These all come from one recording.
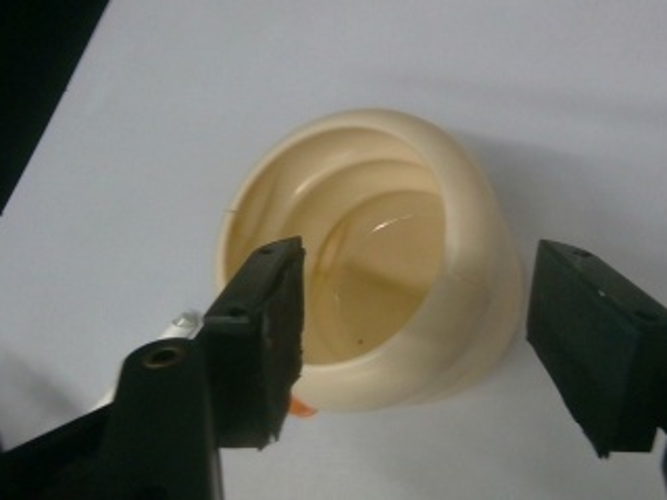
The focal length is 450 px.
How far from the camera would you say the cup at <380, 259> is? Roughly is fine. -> 0.20 m.
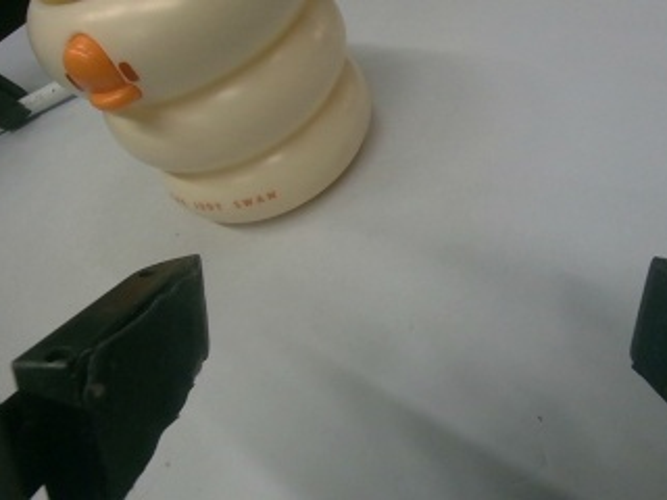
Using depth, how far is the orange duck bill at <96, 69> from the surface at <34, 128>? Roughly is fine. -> 0.26 m.
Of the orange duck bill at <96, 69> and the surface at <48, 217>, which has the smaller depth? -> The orange duck bill at <96, 69>.
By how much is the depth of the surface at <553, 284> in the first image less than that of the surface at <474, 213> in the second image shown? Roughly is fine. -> 0.08 m.
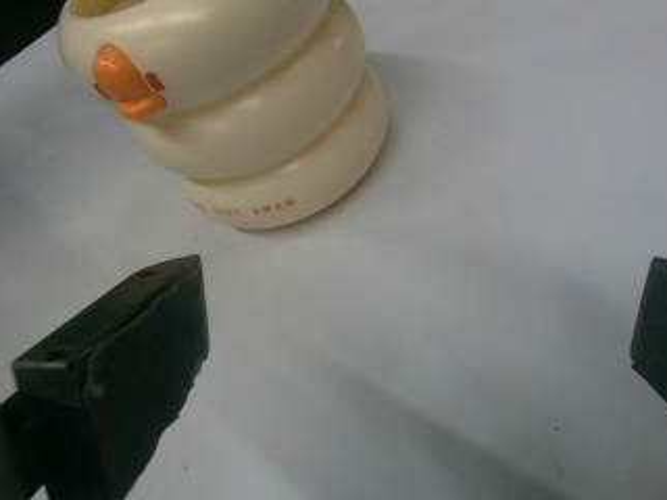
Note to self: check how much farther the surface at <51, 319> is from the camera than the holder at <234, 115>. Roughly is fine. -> 0.08 m.
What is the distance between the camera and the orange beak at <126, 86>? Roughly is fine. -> 0.14 m.
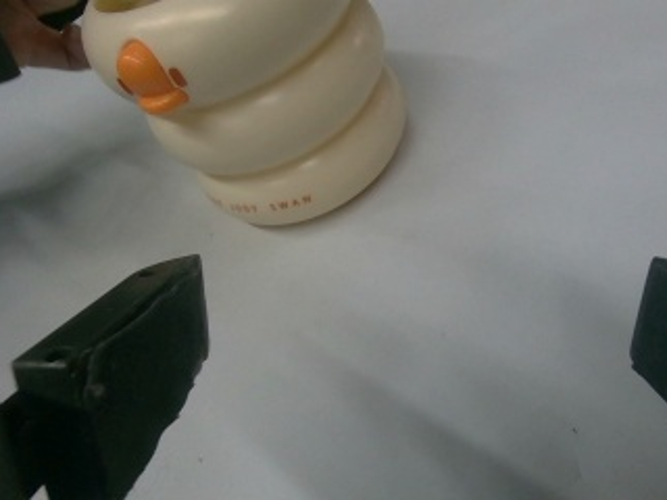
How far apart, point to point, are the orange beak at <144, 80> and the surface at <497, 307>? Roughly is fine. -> 0.13 m.
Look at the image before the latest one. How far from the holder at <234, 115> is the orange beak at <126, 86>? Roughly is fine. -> 0.03 m.
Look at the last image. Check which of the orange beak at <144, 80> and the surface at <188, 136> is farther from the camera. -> The surface at <188, 136>.
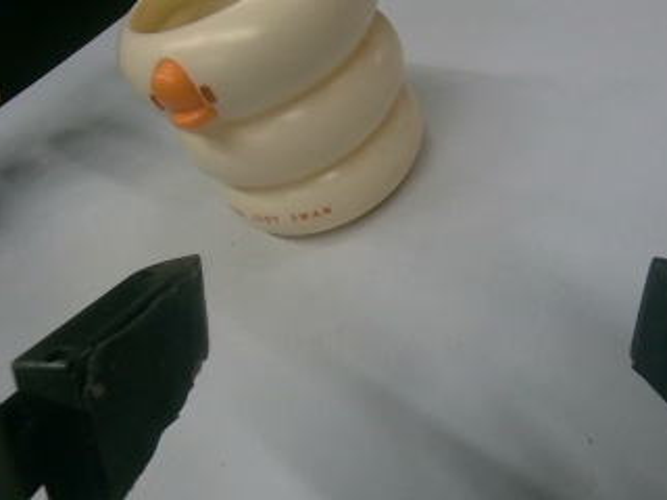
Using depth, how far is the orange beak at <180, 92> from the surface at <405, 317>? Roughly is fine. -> 0.11 m.
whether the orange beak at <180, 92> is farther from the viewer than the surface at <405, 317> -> No.
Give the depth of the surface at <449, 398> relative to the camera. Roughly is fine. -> 0.14 m.
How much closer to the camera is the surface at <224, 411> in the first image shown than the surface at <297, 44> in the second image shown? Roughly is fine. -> 0.08 m.
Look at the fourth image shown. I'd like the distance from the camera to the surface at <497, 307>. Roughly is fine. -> 0.15 m.
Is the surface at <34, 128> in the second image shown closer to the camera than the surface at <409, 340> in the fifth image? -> No.
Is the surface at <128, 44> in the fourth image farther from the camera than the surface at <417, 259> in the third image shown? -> No.
